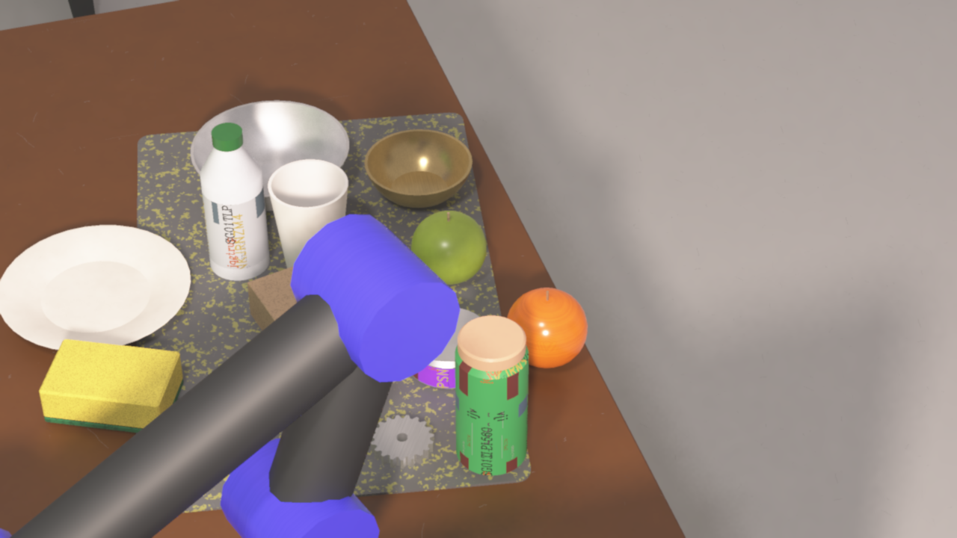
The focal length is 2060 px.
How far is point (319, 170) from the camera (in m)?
2.050
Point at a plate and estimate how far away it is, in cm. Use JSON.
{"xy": [94, 286], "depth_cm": 205.3}
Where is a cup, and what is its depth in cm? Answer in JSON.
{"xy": [306, 202], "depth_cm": 207.1}
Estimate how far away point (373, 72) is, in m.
2.343
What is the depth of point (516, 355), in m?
1.771
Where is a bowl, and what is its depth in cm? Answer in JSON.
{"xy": [418, 167], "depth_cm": 219.4}
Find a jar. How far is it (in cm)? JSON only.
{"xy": [491, 395], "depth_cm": 178.7}
